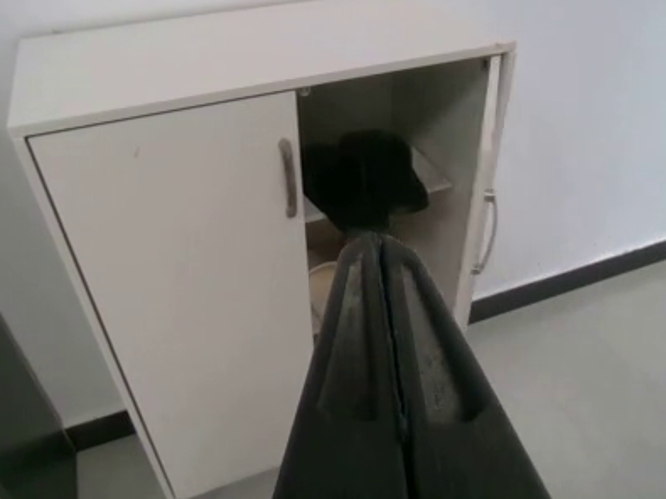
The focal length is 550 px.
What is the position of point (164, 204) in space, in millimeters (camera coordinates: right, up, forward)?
(-185, 48, 617)

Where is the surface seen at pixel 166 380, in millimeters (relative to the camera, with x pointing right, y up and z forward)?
(-233, -183, 774)

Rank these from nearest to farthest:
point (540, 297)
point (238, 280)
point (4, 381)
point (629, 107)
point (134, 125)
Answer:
point (134, 125), point (238, 280), point (4, 381), point (629, 107), point (540, 297)

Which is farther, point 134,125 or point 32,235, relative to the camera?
point 32,235

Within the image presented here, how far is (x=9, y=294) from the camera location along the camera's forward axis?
0.951 metres

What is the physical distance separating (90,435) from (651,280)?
1473mm

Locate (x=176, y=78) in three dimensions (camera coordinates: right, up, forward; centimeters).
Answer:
(-16.6, 17.9, 59.9)

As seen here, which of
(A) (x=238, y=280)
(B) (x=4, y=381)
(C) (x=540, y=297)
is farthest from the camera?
(C) (x=540, y=297)

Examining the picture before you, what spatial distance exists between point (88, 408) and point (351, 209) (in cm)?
77.8

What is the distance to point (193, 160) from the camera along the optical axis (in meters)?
0.600

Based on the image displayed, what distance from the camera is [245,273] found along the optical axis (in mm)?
714

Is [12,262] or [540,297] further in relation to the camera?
[540,297]

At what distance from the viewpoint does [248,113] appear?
0.594 metres

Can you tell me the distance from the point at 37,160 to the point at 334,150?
1.511 ft

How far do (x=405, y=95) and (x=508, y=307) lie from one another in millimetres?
768

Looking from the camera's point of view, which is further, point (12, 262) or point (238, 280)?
point (12, 262)

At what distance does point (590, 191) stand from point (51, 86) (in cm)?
120.8

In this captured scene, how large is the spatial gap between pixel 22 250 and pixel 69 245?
1.267 ft

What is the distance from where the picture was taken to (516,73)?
3.560 feet

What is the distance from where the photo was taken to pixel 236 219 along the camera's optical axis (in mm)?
664

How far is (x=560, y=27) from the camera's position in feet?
3.502

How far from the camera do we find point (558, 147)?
124.2cm

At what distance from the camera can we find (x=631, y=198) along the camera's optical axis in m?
1.451
